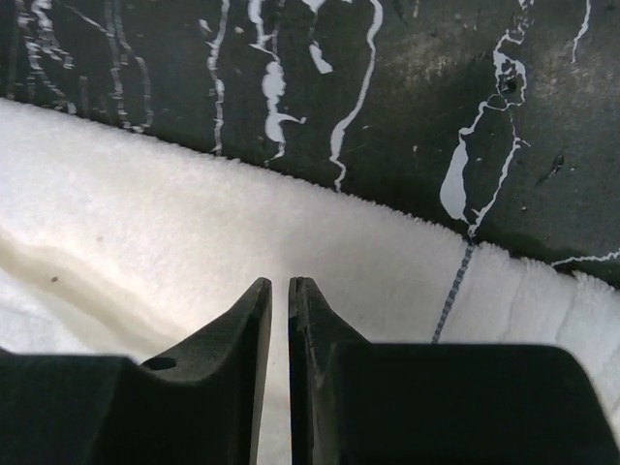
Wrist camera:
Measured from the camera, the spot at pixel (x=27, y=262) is 21.6 centimeters away.
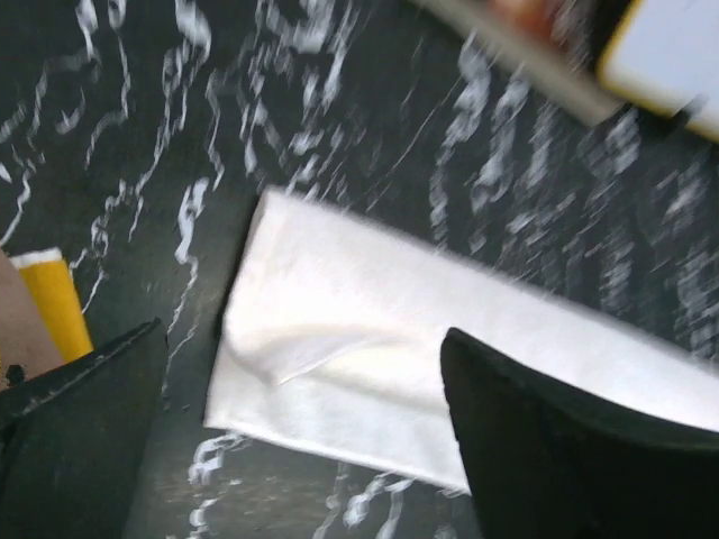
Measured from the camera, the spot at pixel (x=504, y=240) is 39.7 centimeters away.
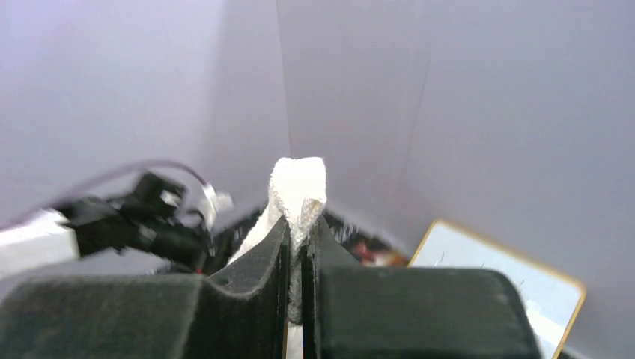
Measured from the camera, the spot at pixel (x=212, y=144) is 85.0 centimeters away.
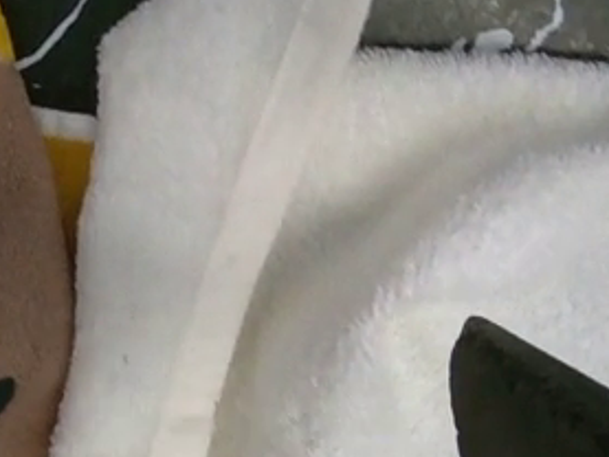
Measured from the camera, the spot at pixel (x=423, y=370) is 25.3 centimeters away.
